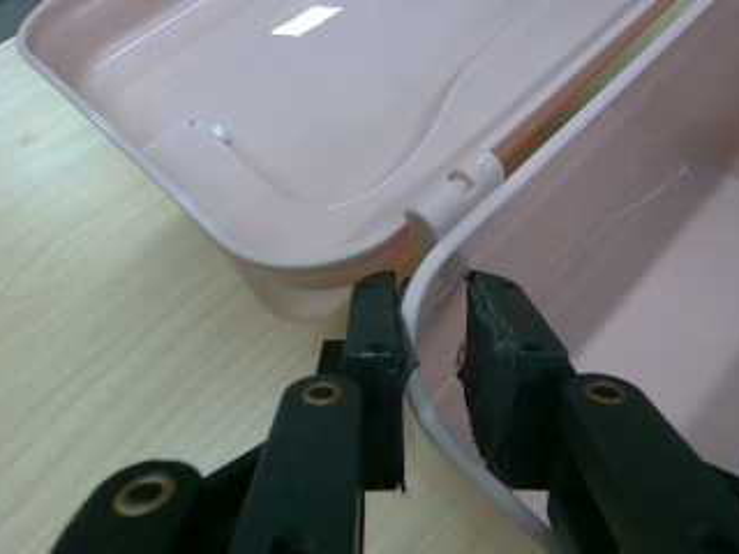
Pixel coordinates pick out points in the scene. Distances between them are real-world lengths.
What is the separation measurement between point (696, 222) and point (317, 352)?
0.185 metres

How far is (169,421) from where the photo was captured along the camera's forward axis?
0.210m

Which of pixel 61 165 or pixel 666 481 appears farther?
pixel 61 165

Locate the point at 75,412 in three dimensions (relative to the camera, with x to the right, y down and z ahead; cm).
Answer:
(-12.3, 5.7, 21.5)

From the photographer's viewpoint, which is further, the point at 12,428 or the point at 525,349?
the point at 12,428

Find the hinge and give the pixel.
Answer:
[456,197]

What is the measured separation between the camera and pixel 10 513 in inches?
7.85

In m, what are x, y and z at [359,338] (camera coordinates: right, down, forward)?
(-0.002, 0.010, 0.083)

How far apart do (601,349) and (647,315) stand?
0.027m

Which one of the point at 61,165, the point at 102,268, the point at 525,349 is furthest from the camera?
the point at 61,165

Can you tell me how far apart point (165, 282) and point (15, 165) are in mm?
121

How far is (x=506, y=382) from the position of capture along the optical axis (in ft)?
0.259

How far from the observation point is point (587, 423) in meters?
0.063

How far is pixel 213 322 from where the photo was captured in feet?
0.746

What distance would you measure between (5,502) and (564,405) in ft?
0.739

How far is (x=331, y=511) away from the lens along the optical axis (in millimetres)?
51

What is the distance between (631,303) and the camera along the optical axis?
0.213 m

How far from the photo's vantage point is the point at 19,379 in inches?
8.78
